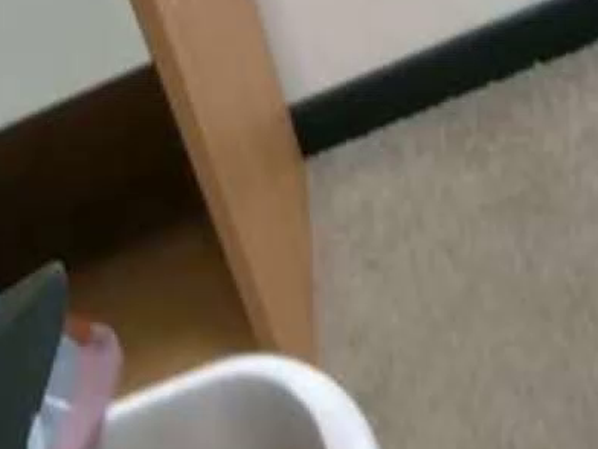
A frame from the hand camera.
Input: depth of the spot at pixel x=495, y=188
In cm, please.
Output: Looks like 71.5 cm.
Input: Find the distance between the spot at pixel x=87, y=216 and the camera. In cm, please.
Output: 78.9 cm.
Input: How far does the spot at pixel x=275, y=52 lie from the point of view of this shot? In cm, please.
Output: Somewhere near 81.1 cm.
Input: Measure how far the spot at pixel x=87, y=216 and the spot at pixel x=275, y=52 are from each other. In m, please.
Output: Looks like 0.240 m.
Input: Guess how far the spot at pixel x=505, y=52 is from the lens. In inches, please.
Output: Its depth is about 32.5 in.
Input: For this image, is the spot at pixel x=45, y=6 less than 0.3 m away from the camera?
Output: no
